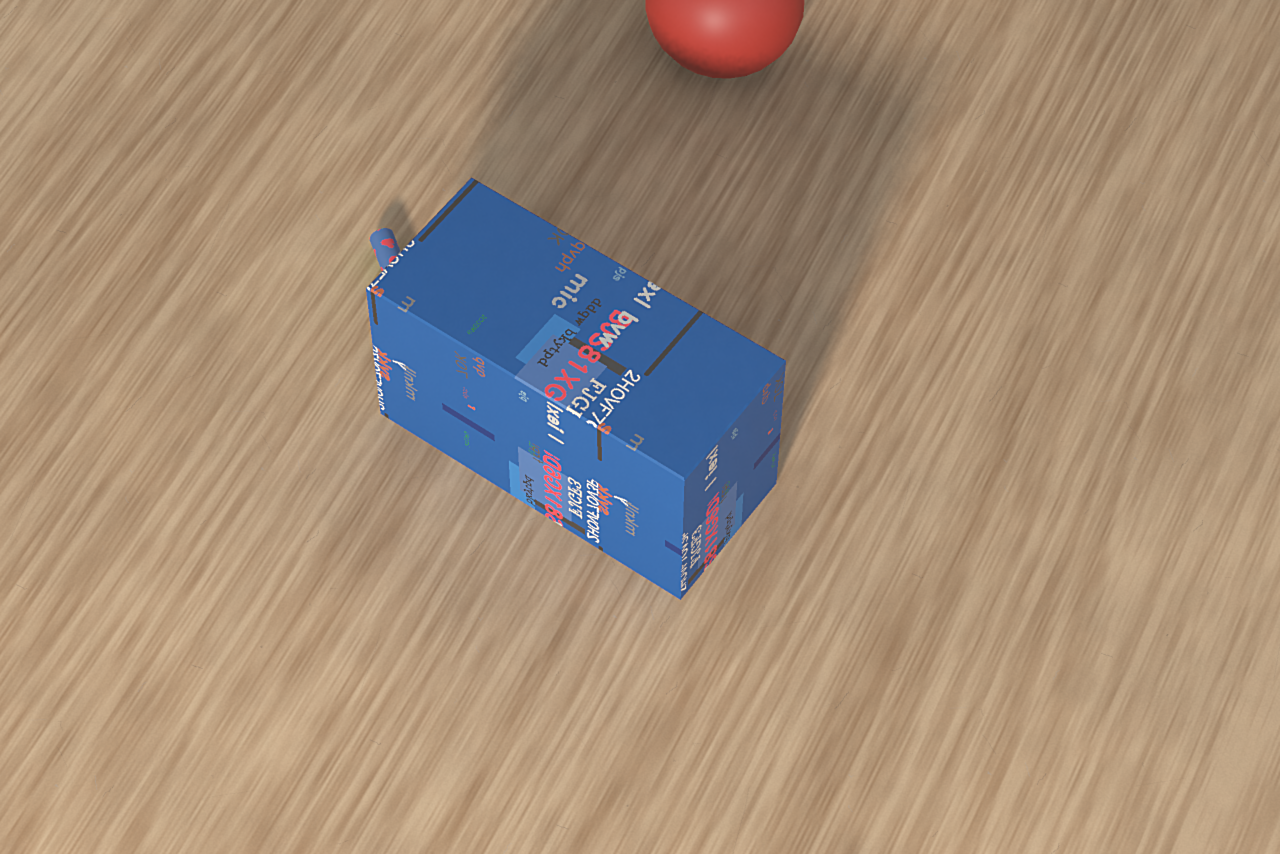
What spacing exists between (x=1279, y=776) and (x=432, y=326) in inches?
14.36

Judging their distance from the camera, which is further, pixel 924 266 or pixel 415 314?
pixel 924 266

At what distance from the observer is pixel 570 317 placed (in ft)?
3.862

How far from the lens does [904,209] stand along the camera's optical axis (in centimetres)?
131.8

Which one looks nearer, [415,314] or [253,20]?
[415,314]

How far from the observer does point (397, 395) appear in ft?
4.054

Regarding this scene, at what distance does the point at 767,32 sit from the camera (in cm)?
131.7

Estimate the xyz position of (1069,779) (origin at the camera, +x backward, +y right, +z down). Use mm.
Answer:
(-1168, 163, 134)

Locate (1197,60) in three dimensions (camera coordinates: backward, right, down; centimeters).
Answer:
(-136.5, 24.7, -16.2)

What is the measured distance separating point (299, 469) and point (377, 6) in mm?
247

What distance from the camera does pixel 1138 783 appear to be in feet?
3.831

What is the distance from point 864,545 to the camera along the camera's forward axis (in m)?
1.225

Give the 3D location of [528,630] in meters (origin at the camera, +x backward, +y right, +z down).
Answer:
(-1.203, -0.044, 0.080)

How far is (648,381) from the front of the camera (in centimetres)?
116.1

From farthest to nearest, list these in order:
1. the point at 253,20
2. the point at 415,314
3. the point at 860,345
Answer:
the point at 253,20, the point at 860,345, the point at 415,314

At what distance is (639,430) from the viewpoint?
3.769ft

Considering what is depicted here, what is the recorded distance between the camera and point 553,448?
1.184m

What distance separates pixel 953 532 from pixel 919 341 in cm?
9.3

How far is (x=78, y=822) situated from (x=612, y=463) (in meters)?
0.242

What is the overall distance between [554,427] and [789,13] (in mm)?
252

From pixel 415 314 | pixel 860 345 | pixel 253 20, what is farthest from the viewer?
pixel 253 20

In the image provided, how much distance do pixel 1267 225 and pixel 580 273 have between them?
318 millimetres
